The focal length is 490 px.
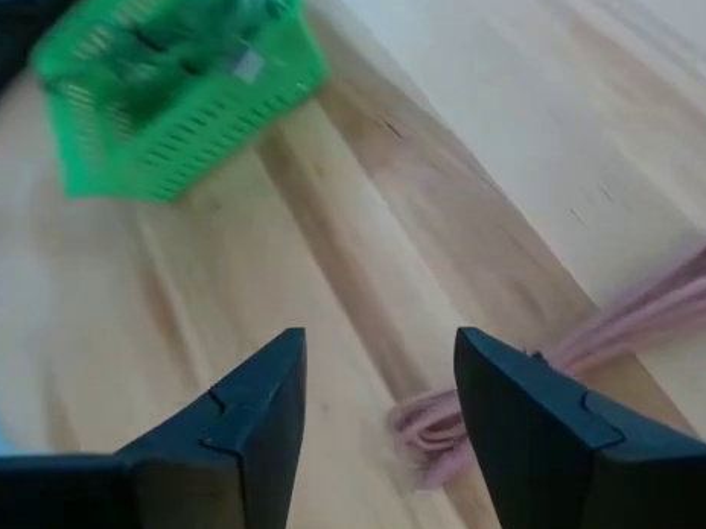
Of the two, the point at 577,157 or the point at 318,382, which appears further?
the point at 318,382

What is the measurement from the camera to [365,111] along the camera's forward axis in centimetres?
24.8

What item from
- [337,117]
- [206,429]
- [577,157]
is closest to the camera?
[206,429]

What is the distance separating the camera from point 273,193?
0.859ft

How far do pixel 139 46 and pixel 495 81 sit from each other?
19.2 centimetres

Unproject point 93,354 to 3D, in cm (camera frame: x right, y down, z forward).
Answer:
(-15.8, 5.5, 29.6)

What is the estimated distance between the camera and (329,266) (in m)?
0.238

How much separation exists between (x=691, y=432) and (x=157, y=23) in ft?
0.960

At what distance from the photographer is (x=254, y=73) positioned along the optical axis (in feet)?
0.750

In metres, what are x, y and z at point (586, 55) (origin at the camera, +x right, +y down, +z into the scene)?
(0.097, -0.087, 0.207)

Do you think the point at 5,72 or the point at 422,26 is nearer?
the point at 422,26

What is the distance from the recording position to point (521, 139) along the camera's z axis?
8.33 inches

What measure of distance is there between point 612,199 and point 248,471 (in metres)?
0.181

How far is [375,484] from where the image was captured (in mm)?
208

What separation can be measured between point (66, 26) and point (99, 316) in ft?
0.553

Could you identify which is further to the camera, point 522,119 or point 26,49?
point 26,49

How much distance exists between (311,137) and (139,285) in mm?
135

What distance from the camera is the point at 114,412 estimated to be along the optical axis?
0.912 feet

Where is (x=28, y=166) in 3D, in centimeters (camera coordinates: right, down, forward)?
(-24.8, -7.5, 36.8)

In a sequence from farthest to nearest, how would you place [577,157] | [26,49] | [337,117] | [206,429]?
[26,49]
[337,117]
[577,157]
[206,429]

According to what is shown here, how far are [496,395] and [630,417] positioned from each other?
0.021m

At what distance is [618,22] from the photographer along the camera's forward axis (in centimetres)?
20.4

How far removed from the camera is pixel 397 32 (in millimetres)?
249
